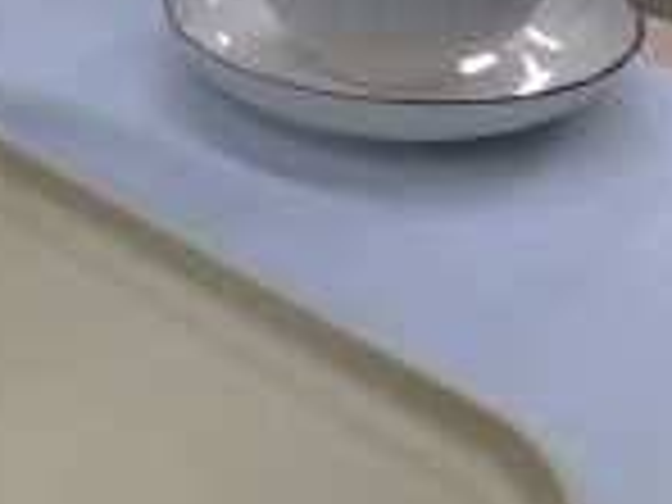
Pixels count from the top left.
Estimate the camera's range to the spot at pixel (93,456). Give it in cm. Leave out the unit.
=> 22.1
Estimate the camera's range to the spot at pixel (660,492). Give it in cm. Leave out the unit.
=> 23.3
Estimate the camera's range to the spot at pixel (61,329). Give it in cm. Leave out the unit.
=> 25.5
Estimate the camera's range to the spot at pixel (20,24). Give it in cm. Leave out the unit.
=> 42.2
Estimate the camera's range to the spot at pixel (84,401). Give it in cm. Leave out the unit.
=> 23.4
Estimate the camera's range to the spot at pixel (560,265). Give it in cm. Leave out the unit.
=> 30.1
